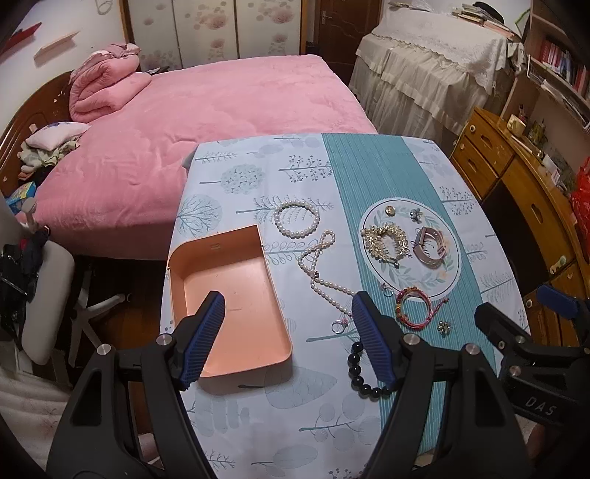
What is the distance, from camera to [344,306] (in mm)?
286

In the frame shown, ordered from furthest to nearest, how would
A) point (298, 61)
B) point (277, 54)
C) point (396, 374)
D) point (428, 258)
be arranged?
point (277, 54)
point (298, 61)
point (428, 258)
point (396, 374)

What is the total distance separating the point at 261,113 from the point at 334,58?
2.81m

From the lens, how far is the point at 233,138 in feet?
2.38

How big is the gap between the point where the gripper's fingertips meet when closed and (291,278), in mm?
182

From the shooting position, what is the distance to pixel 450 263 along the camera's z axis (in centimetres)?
31.9

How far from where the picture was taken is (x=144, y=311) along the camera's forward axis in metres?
0.87

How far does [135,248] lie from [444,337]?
2.976 feet

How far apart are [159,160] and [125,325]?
31.30 inches

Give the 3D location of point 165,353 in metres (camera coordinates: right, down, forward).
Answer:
(-0.046, 0.046, 0.066)

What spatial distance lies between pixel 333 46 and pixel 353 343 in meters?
3.56

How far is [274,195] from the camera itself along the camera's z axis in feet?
1.31

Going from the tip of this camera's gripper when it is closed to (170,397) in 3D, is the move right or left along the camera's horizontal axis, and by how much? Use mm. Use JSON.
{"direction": "left", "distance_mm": 36}

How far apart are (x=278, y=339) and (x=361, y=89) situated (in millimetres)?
2276

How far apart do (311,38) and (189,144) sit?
2.90 m

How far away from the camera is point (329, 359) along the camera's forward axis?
24.6 cm

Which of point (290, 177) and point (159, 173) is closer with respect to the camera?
point (290, 177)

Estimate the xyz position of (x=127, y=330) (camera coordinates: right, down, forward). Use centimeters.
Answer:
(-77.9, 47.6, 80.7)

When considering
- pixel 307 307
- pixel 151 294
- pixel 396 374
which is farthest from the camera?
pixel 151 294

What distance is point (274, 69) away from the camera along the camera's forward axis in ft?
4.12

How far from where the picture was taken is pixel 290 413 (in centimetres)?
20.5

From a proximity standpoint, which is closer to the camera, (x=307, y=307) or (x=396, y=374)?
(x=396, y=374)

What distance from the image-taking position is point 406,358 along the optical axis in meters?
0.07

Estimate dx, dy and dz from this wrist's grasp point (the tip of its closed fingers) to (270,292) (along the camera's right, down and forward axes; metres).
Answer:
(-0.025, 0.046, 0.165)

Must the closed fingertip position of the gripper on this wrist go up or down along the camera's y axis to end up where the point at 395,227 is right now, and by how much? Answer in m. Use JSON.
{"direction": "up", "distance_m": 0.041}

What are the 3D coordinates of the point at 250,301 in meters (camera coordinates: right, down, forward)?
(-0.051, 0.093, 0.288)

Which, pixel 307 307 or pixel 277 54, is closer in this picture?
pixel 307 307
